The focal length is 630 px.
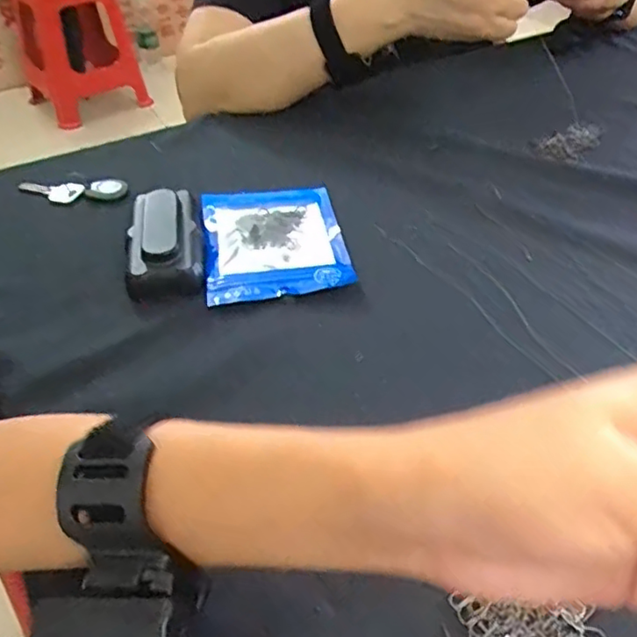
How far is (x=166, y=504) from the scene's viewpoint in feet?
0.699

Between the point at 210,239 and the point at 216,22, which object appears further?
the point at 216,22

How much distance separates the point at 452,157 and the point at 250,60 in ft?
0.898

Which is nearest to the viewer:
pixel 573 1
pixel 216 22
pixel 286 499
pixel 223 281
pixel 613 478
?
pixel 613 478

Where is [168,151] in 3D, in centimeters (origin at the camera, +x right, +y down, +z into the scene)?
(-14.8, -16.5, 62.5)

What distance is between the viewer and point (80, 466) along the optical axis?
0.222 meters

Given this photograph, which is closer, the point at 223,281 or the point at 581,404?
the point at 581,404

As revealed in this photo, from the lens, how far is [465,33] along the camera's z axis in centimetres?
56.5

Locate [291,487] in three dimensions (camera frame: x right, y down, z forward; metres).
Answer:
(-0.008, 0.052, 0.196)

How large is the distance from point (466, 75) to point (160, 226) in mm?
460

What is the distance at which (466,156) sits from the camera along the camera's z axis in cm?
77.6

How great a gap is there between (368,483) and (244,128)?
0.566 m

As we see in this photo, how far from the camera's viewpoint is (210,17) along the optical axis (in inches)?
29.41

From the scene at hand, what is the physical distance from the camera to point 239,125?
66.9cm

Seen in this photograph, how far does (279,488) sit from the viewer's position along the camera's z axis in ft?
0.652

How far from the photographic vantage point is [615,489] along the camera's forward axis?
13.8 centimetres

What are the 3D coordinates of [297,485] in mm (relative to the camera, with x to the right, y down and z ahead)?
(-6, 51, 194)

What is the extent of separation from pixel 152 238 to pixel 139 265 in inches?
0.84

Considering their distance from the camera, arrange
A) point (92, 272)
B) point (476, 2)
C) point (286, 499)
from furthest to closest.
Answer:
point (92, 272), point (476, 2), point (286, 499)

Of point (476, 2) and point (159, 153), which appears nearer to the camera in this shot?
point (476, 2)

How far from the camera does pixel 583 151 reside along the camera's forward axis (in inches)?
22.18

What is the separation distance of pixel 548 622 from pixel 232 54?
0.564 meters

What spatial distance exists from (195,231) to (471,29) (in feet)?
1.007
